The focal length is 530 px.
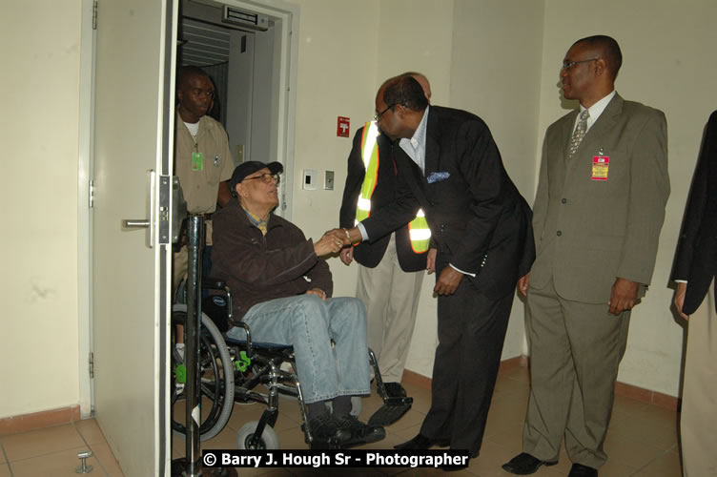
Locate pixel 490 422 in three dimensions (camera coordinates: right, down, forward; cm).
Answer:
(70, 97, 278)

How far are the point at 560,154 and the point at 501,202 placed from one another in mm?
407

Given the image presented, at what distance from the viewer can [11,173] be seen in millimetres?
2336

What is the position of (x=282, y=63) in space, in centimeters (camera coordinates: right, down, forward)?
(-45, -105, 317)

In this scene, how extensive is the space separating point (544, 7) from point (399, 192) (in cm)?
199

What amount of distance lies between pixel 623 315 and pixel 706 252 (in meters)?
0.41

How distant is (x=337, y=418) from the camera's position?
2105mm

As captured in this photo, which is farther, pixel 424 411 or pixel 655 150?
pixel 424 411

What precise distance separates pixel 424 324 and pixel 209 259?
1.37 metres

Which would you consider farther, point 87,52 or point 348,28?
point 348,28

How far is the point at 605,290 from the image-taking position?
6.72 ft

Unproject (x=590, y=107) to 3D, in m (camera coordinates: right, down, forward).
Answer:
(0.95, -0.54, 2.16)

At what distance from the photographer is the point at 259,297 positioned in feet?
7.75

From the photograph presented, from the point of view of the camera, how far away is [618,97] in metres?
2.12

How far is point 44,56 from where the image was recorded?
2385 millimetres

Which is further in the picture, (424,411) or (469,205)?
(424,411)

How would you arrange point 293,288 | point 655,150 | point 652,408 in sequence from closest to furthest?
1. point 655,150
2. point 293,288
3. point 652,408

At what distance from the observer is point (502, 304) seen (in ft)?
7.20

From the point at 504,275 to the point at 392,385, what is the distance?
3.96 feet

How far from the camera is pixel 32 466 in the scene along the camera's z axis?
2143mm

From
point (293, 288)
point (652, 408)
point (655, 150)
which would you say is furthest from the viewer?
point (652, 408)

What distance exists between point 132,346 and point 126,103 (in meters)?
0.84

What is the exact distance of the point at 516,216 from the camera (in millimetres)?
2170
